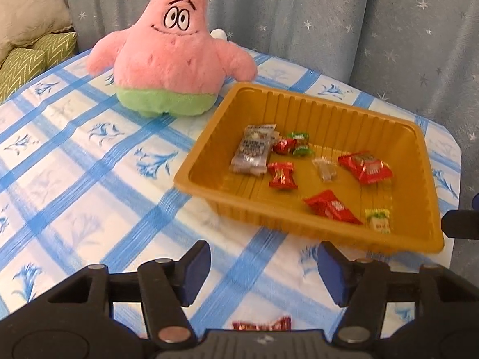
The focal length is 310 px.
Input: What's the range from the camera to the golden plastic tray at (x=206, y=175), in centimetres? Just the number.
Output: 33.0
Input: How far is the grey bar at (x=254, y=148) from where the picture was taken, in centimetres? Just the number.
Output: 38.5
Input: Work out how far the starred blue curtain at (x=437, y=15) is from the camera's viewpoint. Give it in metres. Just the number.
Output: 0.465
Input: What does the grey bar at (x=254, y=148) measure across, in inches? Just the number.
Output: 1.6
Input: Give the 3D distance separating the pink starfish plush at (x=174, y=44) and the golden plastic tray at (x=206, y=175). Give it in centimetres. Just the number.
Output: 17.9
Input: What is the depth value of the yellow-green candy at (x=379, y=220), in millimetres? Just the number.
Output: 341
